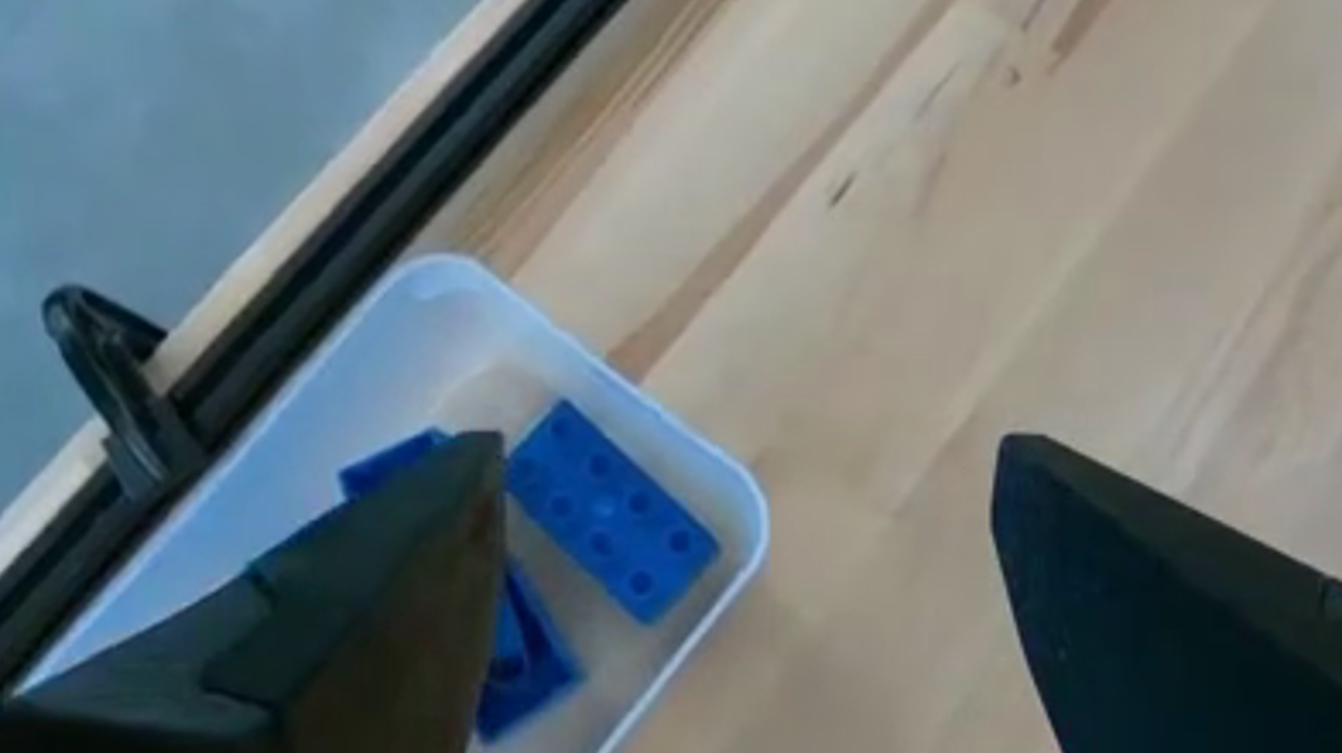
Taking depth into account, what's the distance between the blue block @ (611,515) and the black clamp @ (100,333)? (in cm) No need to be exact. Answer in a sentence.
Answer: The black clamp @ (100,333) lies at a distance from the blue block @ (611,515) of about 17 cm.
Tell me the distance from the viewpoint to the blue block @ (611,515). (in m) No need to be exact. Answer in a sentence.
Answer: From the viewpoint of this photo, the blue block @ (611,515) is 0.33 m away.
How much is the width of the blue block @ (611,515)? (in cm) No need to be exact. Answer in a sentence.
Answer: The blue block @ (611,515) is approximately 3 cm in width.
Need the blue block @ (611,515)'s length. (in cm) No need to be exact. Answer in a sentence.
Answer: Based on the photo, the length of the blue block @ (611,515) is estimated at 7 cm.
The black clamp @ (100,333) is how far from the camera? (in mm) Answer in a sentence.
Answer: In camera coordinates, the black clamp @ (100,333) has a depth of 353 mm.
